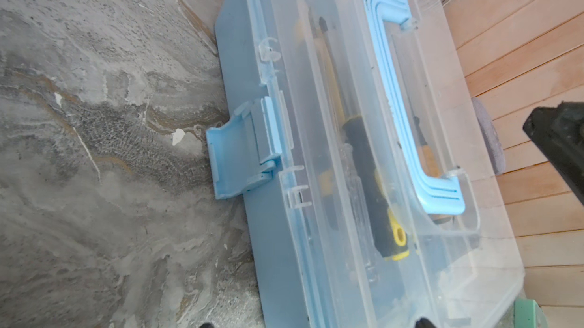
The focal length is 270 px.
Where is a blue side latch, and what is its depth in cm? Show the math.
Position in the image: (244, 143)
Opposite edges: (238, 107), (251, 189)
Size in the image = √((251 − 238)² + (189 − 107)²) = 83 px
True size ≈ 5.0 cm
Distance = focal length × true size ÷ size in the image = 270 × 5.0 ÷ 83 = 16.3 cm
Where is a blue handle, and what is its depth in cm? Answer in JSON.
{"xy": [386, 5], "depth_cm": 15.0}
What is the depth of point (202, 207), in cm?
18.5
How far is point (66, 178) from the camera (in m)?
0.14
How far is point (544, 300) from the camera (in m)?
0.58
